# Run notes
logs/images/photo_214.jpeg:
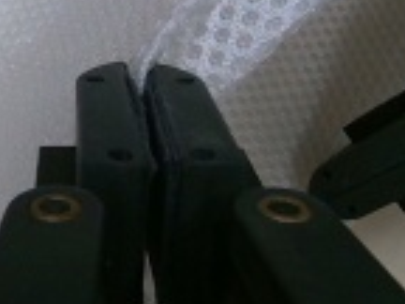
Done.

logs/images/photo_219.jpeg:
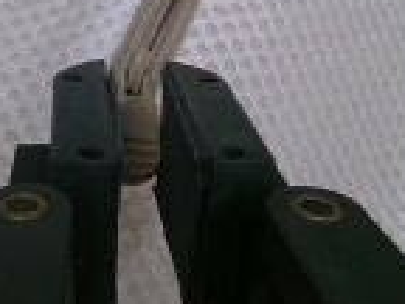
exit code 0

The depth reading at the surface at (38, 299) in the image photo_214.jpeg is 2.3 inches.
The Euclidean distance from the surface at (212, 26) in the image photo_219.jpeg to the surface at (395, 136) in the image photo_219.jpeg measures 2.2 inches.
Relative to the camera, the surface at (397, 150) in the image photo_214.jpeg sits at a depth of 6.3 inches.
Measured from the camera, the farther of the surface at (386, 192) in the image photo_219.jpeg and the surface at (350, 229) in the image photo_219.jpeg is the surface at (386, 192) in the image photo_219.jpeg.
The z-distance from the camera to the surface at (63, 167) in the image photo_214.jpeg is 3.7 inches.
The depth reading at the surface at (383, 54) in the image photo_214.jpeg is 8.1 inches.
